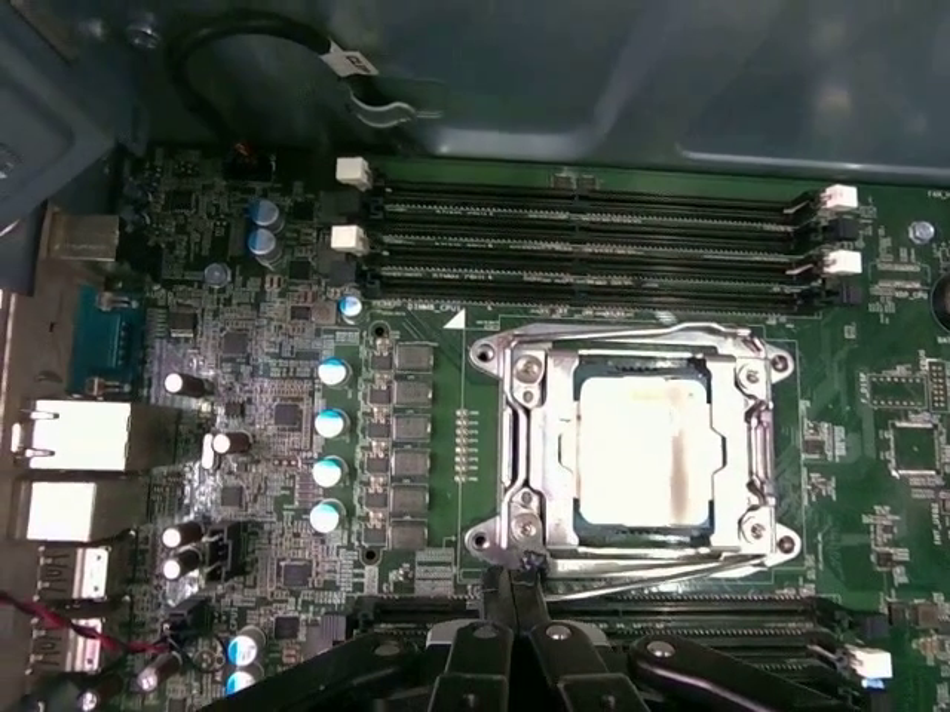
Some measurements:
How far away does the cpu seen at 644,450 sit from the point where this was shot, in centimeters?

Looks like 17.4 centimeters.

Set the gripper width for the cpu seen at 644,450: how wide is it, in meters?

Roughly 0.044 meters.

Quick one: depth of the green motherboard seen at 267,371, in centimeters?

It's 17.7 centimeters away.

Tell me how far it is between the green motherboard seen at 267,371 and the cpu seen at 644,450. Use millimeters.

Roughly 115 millimeters in a straight line.

